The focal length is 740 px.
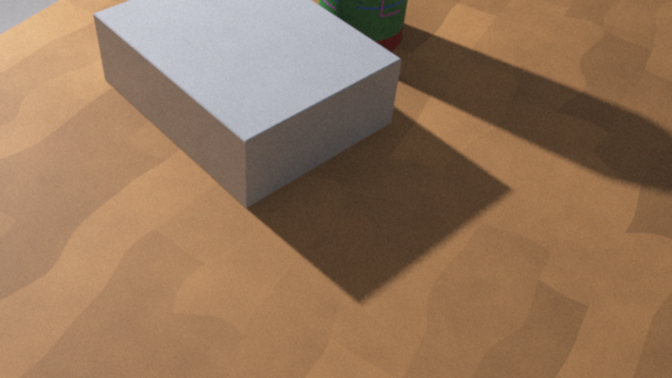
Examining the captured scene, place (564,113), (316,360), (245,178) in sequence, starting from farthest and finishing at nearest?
(564,113), (245,178), (316,360)

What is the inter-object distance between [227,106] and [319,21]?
0.366 ft

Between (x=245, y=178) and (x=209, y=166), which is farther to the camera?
(x=209, y=166)

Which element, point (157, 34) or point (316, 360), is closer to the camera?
point (316, 360)

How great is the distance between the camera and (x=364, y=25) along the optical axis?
22.19 inches

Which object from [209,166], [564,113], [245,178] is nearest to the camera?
[245,178]

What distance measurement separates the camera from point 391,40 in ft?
1.92

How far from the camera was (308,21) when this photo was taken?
51.3 cm

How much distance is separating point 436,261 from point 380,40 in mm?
209

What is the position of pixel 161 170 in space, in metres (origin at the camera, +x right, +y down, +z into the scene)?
(-0.113, -0.012, 0.481)

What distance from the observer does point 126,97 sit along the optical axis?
52.5 centimetres

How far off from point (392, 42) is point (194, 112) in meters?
0.20

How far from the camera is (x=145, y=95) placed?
19.65 inches

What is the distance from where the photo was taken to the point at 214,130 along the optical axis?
17.56 inches

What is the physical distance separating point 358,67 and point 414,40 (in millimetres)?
143

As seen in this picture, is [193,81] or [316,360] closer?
[316,360]

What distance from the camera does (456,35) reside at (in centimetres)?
61.7

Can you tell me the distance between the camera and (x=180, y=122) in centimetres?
47.7

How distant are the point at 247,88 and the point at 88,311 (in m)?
0.16

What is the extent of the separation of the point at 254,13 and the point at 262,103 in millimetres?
99

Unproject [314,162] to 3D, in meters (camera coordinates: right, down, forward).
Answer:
(-0.014, -0.018, 0.489)

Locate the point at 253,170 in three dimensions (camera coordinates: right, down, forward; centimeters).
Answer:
(-5.0, -1.1, 44.5)

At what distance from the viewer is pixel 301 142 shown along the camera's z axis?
46.3cm
